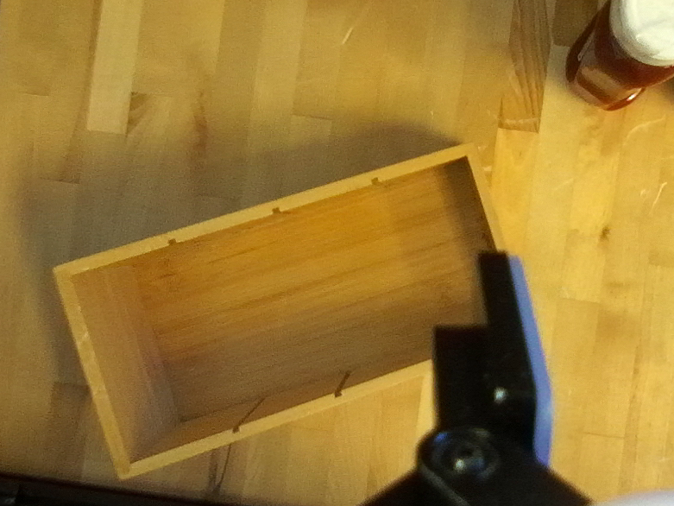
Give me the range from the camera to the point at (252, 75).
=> Roughly 62.6 cm.
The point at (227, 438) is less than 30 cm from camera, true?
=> No
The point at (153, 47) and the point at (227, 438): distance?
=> It comes to 27.6 cm.
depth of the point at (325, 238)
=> It's 61.5 cm away.
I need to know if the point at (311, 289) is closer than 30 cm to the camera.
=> No
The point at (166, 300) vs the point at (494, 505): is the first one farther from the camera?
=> Yes
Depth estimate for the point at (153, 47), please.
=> It's about 63.3 cm away.
